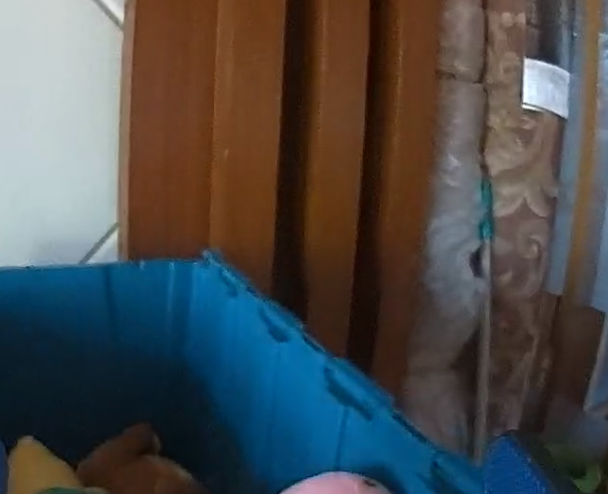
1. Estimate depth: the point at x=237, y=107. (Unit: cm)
73.8 centimeters
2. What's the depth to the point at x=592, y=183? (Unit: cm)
111.5 centimeters
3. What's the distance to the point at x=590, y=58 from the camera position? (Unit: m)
1.056 meters
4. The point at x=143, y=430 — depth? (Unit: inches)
22.7 inches
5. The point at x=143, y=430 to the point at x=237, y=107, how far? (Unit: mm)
416 millimeters
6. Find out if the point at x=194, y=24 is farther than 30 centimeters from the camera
yep
